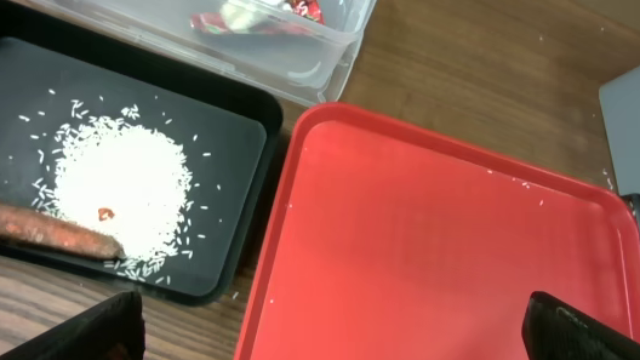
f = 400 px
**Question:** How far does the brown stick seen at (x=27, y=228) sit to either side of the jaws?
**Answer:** About 21.7 centimeters left.

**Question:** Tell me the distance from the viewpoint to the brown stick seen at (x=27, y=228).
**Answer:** Roughly 27.4 centimeters from the viewpoint.

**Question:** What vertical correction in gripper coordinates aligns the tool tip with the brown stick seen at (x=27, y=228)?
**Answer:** Go 8.3 centimeters down.

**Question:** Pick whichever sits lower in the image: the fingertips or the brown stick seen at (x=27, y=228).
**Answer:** In the image, the fingertips appear lower than the brown stick seen at (x=27, y=228).

